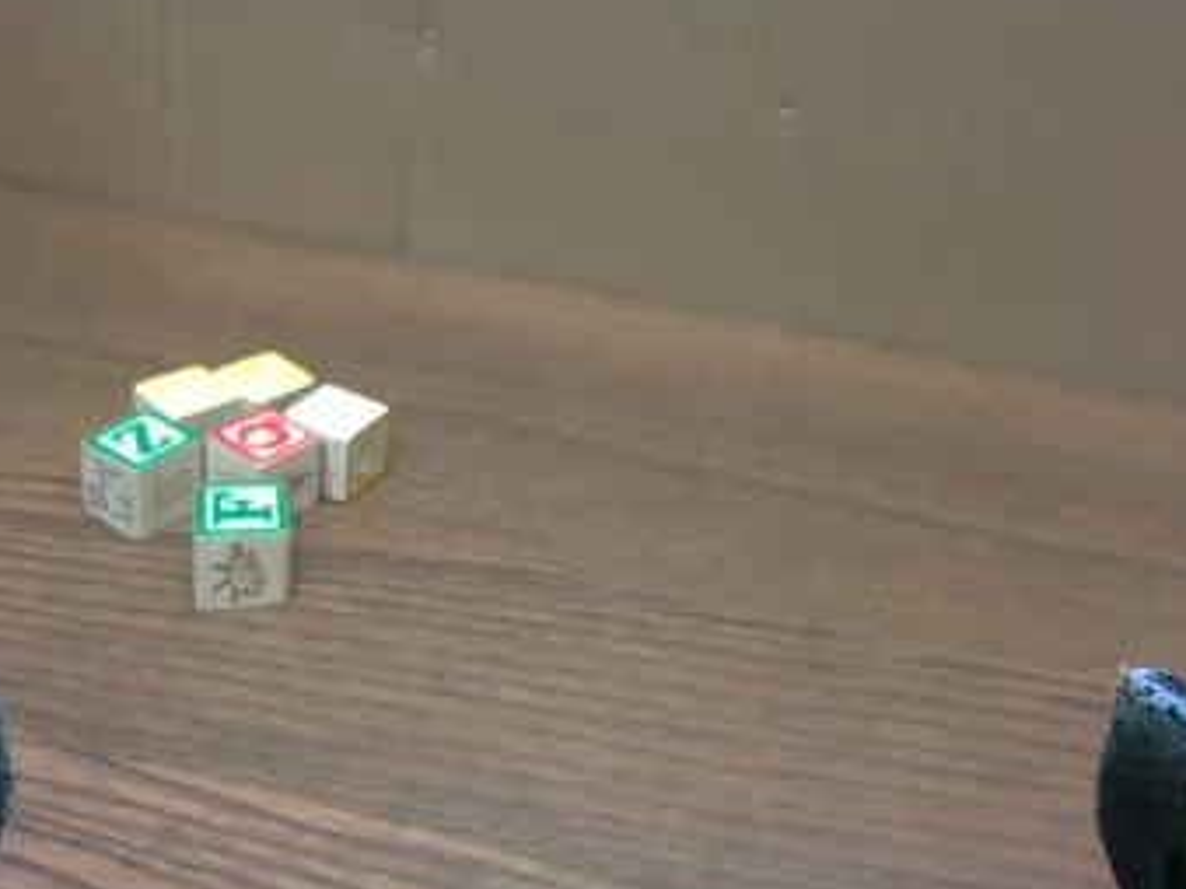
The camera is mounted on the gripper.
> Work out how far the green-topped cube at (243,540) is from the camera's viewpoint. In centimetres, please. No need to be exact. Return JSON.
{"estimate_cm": 37}
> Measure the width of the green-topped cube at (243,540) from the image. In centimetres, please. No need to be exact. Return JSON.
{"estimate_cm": 3}
